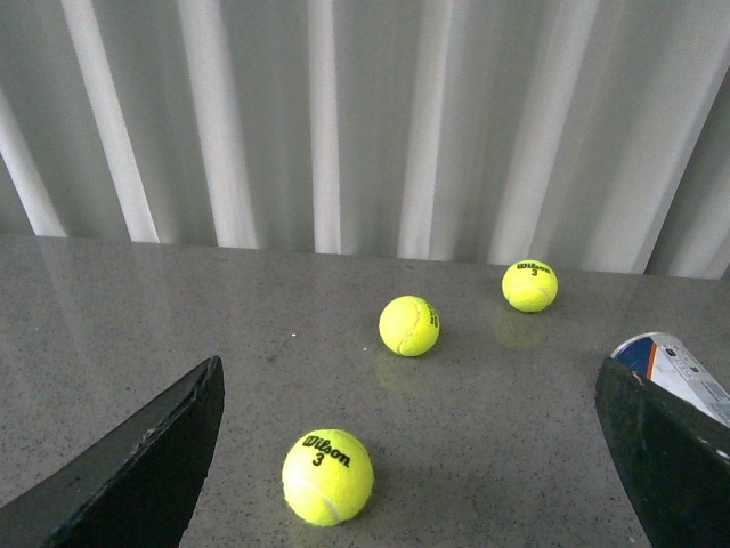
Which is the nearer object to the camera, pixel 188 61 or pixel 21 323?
pixel 21 323

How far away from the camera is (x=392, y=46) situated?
56.7 centimetres

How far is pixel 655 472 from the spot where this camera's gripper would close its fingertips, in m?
0.05

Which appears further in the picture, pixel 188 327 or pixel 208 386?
pixel 188 327

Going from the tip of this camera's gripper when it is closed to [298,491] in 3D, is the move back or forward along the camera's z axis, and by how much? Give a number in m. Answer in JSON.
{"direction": "forward", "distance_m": 0.219}

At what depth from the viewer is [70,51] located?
0.58m

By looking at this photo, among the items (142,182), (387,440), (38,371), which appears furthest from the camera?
(142,182)

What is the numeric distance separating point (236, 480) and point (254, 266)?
0.36m

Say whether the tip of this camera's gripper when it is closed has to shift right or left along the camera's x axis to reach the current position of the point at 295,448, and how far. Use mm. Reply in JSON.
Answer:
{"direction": "left", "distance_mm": 61}

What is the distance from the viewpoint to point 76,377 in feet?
1.52

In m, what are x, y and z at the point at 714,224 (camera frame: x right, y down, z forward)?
(0.516, -0.083, 0.665)

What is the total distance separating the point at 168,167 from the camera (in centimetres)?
68.0

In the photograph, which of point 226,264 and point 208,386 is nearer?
point 208,386

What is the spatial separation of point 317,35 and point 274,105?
11.5 cm

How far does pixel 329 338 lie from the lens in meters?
0.54

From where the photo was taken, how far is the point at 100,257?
0.68 m

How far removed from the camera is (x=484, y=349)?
0.54 m

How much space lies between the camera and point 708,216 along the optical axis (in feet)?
2.17

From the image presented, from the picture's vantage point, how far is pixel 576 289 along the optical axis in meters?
0.67

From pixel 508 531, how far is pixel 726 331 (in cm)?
45.6

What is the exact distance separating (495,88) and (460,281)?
0.27 m

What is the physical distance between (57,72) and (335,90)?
1.253ft

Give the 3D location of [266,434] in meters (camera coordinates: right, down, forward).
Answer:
(-0.090, 0.140, 0.415)

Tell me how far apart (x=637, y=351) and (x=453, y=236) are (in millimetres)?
345

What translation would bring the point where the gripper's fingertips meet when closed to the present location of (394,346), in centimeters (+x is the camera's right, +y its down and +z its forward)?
(2.3, 5.0, 39.6)

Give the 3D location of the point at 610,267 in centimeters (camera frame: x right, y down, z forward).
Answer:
(39.0, -2.1, 71.7)

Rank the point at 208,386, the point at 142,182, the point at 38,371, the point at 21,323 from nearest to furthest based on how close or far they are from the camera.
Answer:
1. the point at 208,386
2. the point at 38,371
3. the point at 21,323
4. the point at 142,182
